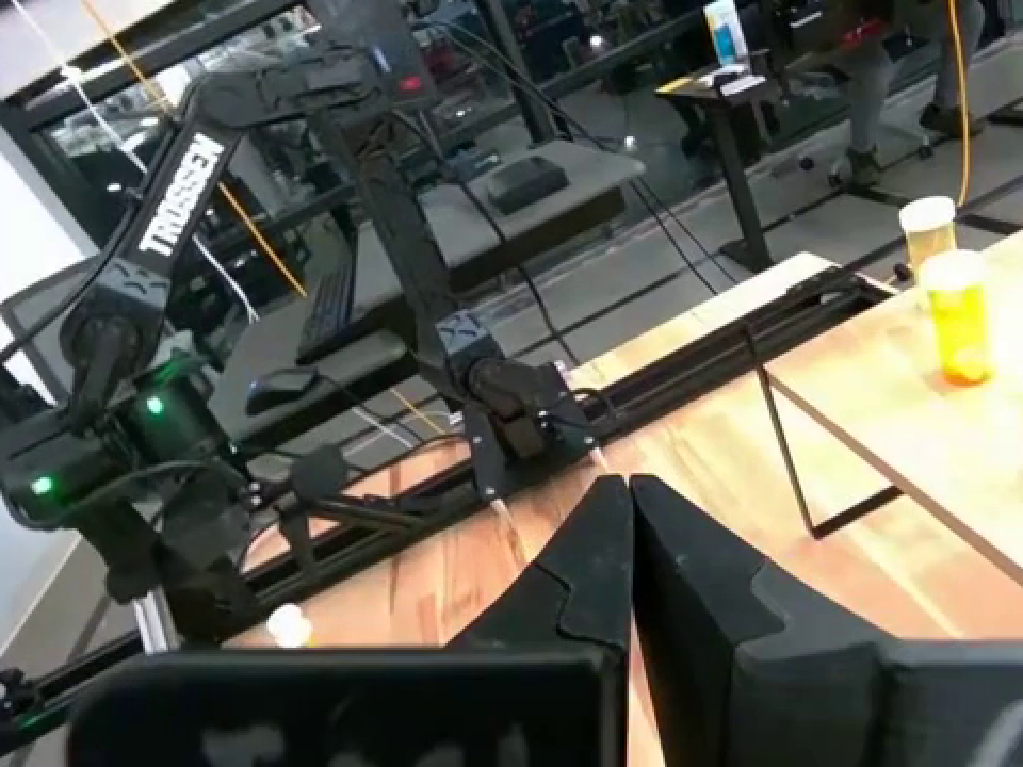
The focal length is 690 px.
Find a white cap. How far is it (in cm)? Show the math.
Pixel: (928, 214)
Endpoints: (900, 223), (954, 205)
Size in pixels = sqrt((954 - 900)^2 + (223 - 205)^2) = 57 px
True size: about 3.0 cm
Distance from the camera = focal length * true size / size in pixels = 690 * 3.0 / 57 = 36.3 cm
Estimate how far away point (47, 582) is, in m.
2.81
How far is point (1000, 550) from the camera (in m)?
0.26
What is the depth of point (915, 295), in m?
0.41
